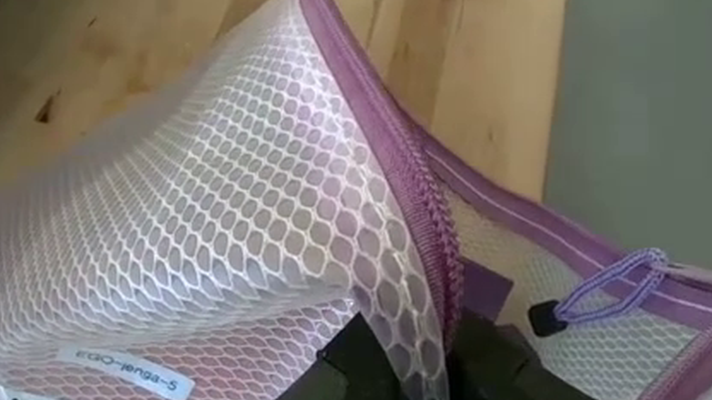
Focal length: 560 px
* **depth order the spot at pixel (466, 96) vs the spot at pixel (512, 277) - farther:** The spot at pixel (466, 96)
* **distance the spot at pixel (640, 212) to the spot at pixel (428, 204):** 23 cm
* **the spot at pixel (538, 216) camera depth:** 27 cm
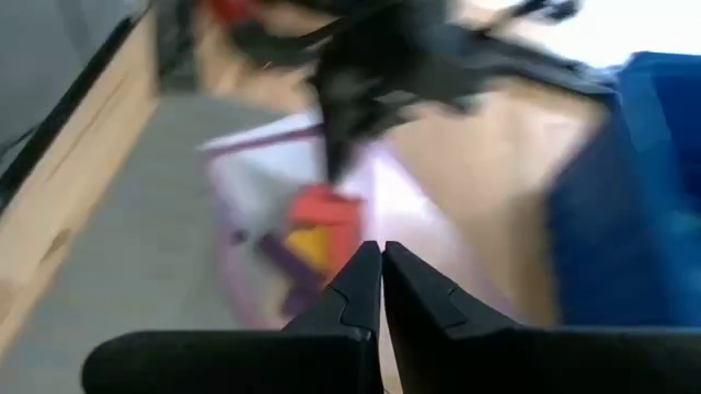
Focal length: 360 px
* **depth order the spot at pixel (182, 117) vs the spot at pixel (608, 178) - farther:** The spot at pixel (182, 117)
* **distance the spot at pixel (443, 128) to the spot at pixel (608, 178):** 22 cm
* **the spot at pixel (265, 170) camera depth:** 41 cm
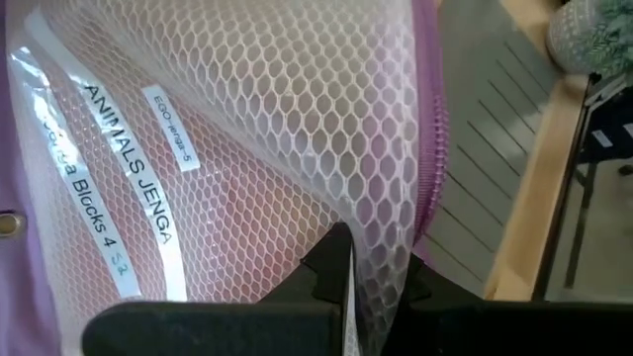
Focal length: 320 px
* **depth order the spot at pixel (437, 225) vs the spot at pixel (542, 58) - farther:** The spot at pixel (542, 58)
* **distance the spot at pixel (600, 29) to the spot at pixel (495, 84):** 16 cm
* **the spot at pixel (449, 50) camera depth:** 33 cm
